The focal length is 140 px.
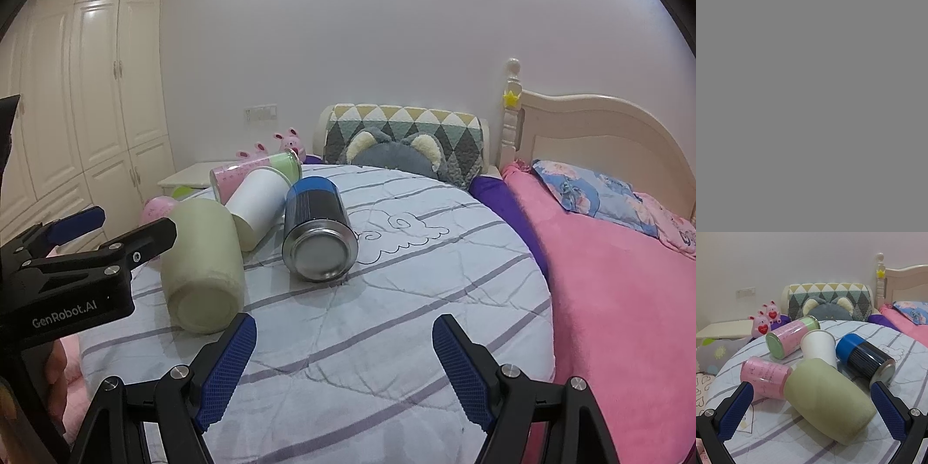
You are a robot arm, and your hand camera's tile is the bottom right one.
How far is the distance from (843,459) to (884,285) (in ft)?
4.323

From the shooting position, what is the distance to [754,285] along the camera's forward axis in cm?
119.5

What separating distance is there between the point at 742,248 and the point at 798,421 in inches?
58.08

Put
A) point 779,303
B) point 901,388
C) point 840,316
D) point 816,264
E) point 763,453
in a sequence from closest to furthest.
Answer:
point 763,453
point 901,388
point 840,316
point 816,264
point 779,303

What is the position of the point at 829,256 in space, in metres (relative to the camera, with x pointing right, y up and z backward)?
(0.147, 0.778, -1.016)

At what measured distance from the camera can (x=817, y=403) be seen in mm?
144

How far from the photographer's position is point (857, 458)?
12.3 centimetres

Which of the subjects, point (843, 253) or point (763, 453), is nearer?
point (763, 453)

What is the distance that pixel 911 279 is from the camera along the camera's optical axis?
0.986 metres

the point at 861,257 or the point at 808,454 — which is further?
the point at 861,257

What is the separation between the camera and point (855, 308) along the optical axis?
102.1 cm

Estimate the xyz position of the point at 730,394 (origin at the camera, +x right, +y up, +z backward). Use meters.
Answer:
(-0.146, -0.085, -0.217)

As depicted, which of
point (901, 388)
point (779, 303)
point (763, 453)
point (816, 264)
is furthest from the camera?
point (779, 303)

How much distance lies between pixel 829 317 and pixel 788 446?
865 mm

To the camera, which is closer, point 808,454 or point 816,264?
point 808,454

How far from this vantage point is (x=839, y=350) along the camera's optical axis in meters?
0.271

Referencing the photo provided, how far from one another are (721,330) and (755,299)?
1.547 ft

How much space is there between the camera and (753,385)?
189mm

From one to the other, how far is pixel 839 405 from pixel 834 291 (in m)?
1.040

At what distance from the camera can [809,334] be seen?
27.6 cm

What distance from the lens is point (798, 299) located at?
1.050m

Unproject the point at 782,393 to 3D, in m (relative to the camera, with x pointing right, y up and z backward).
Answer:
(-0.042, -0.065, -0.192)
